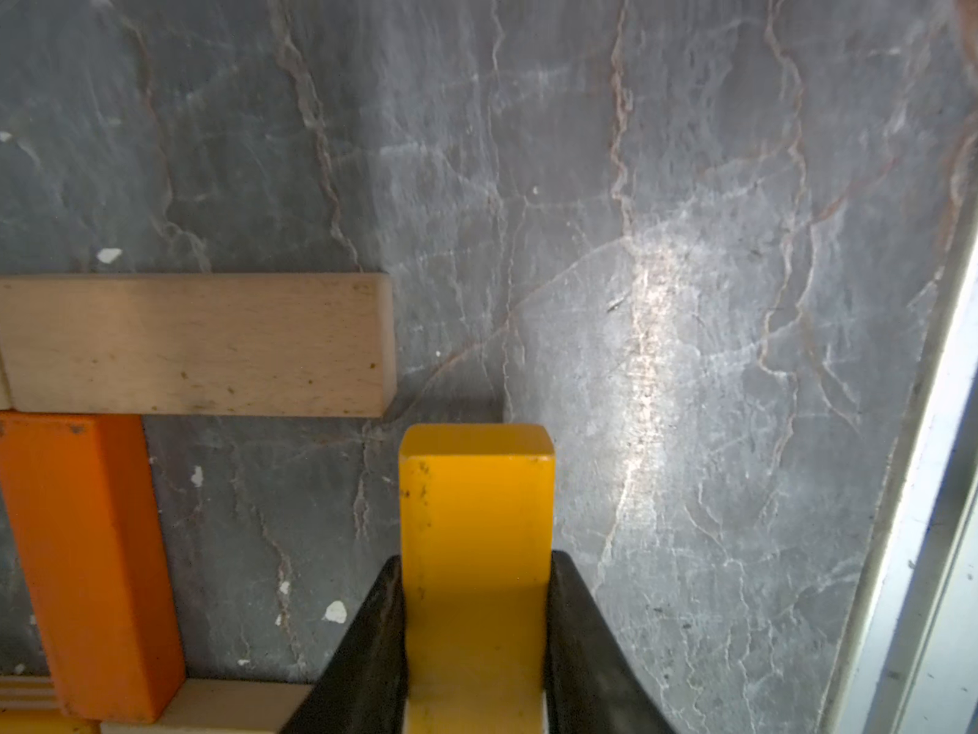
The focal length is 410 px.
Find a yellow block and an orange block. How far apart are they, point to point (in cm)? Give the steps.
Yellow block: pixel (474, 472), depth ~ 7.4 cm
Orange block: pixel (70, 462), depth ~ 10.1 cm
Difference in the image plane ~ 10.1 cm
Depth difference = 10.1 - 7.4 = 2.7 cm
Straight-line distance = sqrt(difference in the image plane**2 + depth difference**2) = sqrt(10.1**2 + 2.7**2) = 10.5 cm
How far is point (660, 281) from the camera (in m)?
0.097
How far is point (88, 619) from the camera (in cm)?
11.2
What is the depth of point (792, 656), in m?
0.121
